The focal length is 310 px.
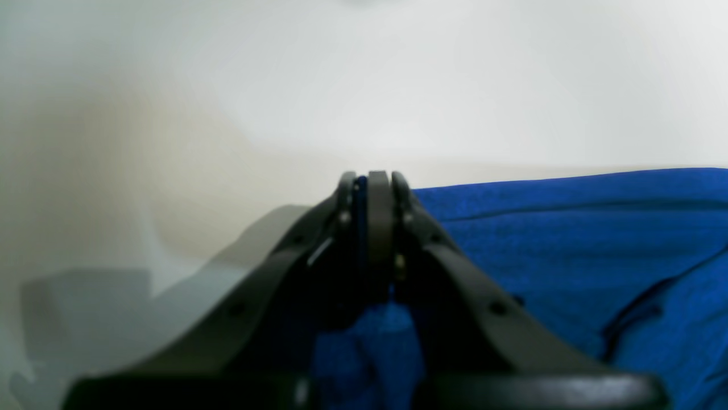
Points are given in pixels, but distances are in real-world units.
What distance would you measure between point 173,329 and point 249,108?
11.0 cm

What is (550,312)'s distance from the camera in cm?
15.7

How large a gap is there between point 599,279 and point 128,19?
0.865 ft

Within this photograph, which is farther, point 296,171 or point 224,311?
point 296,171

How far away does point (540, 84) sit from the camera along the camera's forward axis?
190mm

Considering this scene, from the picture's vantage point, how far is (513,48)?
0.611 feet

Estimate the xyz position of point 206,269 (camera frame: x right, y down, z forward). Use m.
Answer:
(-0.078, 0.029, 0.146)

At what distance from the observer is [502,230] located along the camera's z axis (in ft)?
0.49

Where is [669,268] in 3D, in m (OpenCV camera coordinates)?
(0.165, 0.033, 0.168)

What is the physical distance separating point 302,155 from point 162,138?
0.06m

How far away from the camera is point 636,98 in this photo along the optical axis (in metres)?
0.21

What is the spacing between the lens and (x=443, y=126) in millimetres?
175

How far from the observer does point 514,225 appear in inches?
5.96

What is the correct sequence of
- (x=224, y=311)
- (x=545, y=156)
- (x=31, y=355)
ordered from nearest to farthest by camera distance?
(x=224, y=311) < (x=31, y=355) < (x=545, y=156)

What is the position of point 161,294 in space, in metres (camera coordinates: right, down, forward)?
(-0.096, 0.040, 0.141)

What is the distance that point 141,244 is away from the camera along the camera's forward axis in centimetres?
14.0

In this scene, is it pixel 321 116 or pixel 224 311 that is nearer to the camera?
pixel 224 311

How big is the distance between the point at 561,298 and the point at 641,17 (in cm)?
20.7

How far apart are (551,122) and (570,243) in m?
0.08

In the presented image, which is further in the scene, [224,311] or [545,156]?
[545,156]

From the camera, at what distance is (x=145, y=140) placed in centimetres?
14.2

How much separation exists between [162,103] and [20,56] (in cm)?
6.0

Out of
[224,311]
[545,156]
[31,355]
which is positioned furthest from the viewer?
[545,156]
